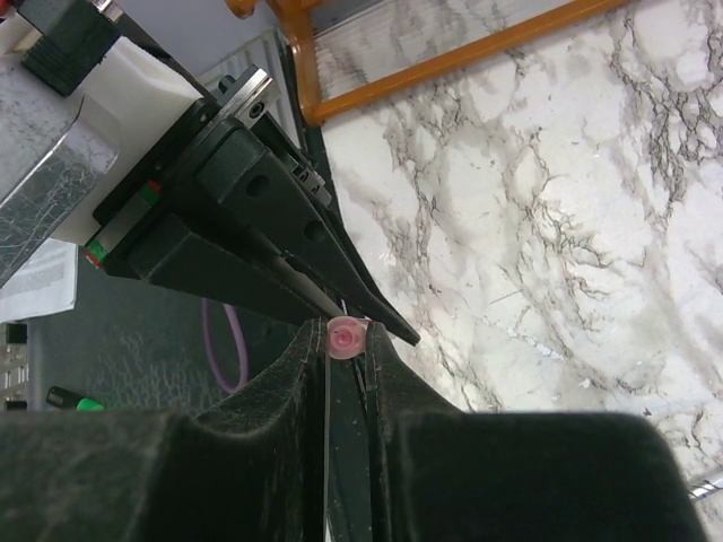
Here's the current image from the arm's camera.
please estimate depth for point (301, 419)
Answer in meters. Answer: 0.080 meters
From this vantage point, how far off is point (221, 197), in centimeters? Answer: 12.6 centimeters
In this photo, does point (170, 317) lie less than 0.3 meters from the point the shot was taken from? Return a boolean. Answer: false
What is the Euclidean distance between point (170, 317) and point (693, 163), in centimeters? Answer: 57.2 centimeters
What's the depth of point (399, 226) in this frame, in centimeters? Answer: 46.1 centimeters
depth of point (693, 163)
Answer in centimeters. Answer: 36.7 centimeters
